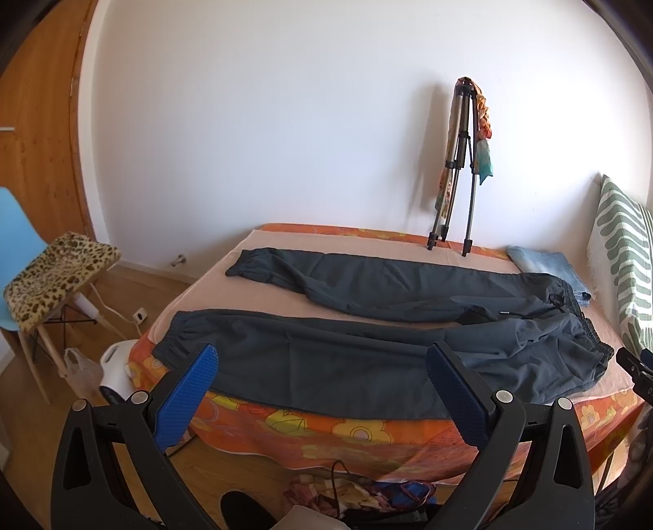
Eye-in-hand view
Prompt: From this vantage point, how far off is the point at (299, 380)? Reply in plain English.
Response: Looking through the camera, the point at (299, 380) is about 28.1 cm away.

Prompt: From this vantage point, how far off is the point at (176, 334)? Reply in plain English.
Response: Looking through the camera, the point at (176, 334) is about 33.7 cm away.

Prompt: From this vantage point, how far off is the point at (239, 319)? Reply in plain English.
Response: Looking through the camera, the point at (239, 319) is about 36.0 cm away.

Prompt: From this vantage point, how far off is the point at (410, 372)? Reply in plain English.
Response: Looking through the camera, the point at (410, 372) is about 28.3 cm away.

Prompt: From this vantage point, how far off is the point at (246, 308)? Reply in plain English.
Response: Looking through the camera, the point at (246, 308) is about 41.3 cm away.

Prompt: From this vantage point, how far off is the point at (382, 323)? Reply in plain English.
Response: Looking through the camera, the point at (382, 323) is about 37.5 cm away.

